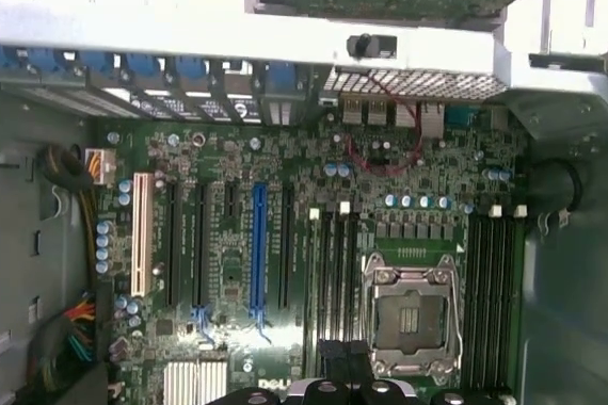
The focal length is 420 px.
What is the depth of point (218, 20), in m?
0.160
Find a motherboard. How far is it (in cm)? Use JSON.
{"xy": [251, 241], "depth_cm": 31.5}
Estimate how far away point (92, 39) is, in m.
0.157
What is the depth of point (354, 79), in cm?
24.5
